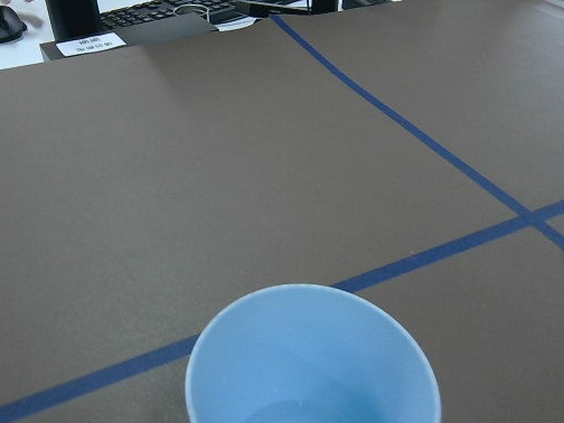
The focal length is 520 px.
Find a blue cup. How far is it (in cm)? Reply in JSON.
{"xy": [306, 374], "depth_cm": 21.0}
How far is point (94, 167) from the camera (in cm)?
40.0
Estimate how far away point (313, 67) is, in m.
0.54
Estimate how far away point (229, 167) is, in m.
0.40
